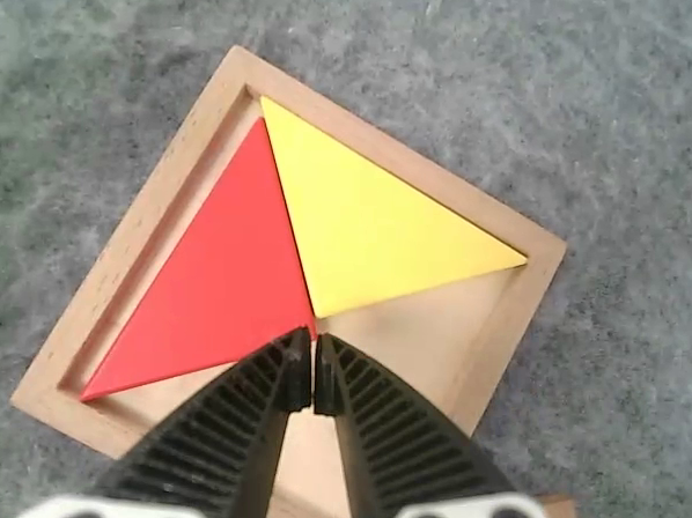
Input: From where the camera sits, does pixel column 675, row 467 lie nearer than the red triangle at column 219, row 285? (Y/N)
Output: N.
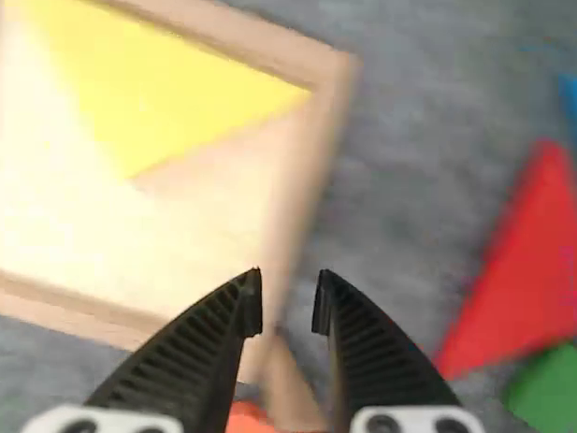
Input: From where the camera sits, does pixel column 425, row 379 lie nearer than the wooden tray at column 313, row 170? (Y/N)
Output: Y.
